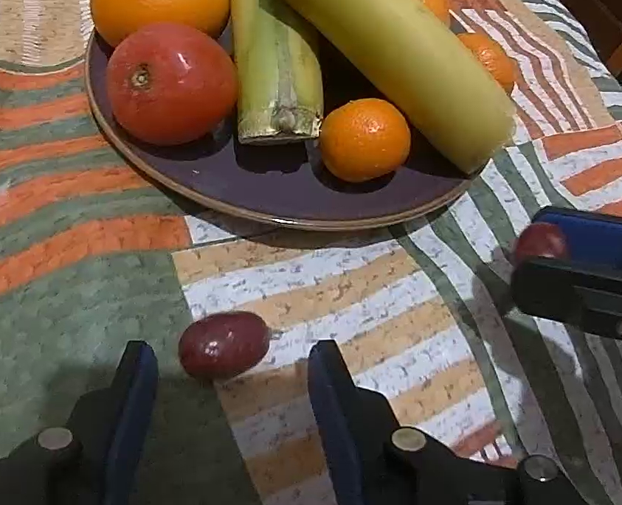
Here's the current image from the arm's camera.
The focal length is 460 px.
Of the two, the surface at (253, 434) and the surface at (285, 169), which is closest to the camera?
The surface at (253, 434).

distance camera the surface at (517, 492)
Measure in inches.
2.7 in.

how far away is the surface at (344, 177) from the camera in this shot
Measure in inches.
6.4 in.

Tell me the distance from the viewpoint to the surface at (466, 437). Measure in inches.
5.5 in.

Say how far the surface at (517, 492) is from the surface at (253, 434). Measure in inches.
3.2 in.

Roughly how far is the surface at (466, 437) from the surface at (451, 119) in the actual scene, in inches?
4.3 in.

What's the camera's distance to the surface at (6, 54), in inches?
6.3 in.

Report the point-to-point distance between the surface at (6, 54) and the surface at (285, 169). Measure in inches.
5.6 in.

